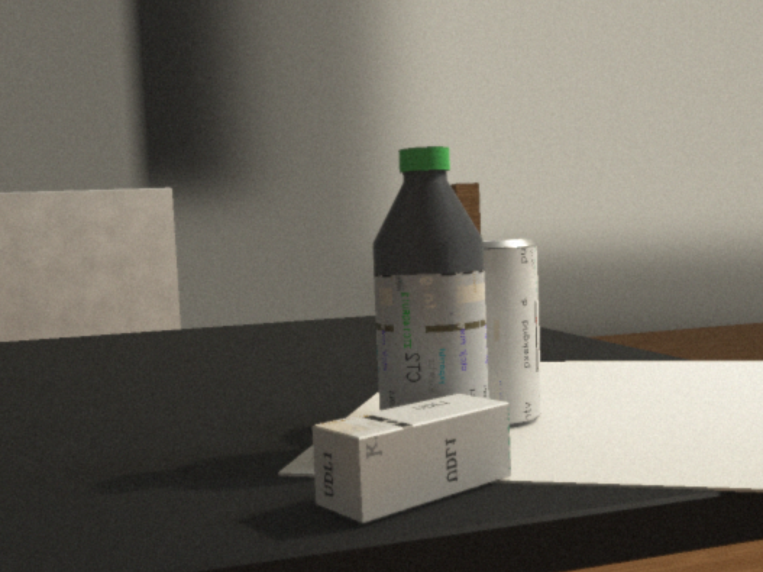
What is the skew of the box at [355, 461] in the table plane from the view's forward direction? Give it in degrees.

51 degrees

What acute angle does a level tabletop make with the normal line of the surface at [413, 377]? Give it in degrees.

0 degrees

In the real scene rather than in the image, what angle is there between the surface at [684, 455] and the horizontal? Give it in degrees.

0 degrees

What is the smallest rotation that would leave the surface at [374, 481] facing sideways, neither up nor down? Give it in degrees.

0 degrees

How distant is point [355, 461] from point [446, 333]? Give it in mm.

115 mm

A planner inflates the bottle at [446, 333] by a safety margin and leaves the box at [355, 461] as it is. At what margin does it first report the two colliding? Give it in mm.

6 mm

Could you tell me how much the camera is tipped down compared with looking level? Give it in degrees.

4 degrees

